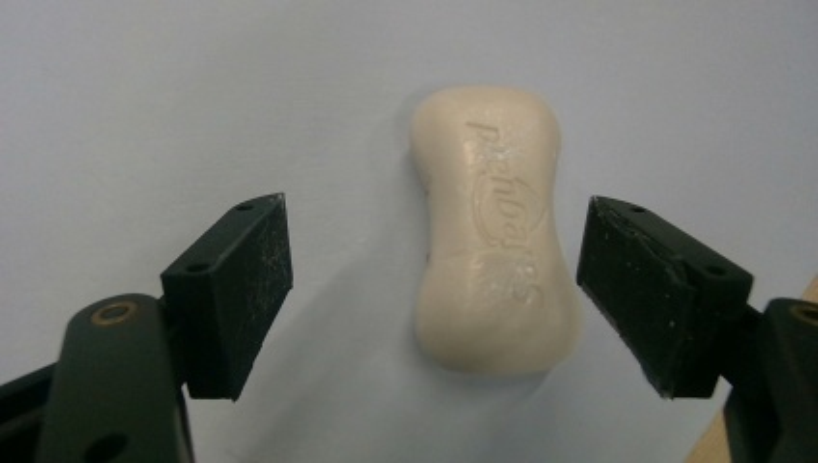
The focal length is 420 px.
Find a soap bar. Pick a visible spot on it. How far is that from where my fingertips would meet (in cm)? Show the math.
Where the fingertips would meet: pixel (427, 213), depth ≈ 10.8 cm
Soap bar: pixel (498, 315), depth ≈ 12.1 cm
Forward = object depth - fingertip depth = 12.1 - 10.8 = 1.3 cm
Right of the fingertips ≈ 2.1 cm
Down from the fingertips ≈ 2.9 cm
Distance = √(forward² + right² + down²) = √(1.3² + 2.1² + 2.9²) = 3.8 cm
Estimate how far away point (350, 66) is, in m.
0.168
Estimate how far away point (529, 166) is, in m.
0.130
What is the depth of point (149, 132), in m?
0.155
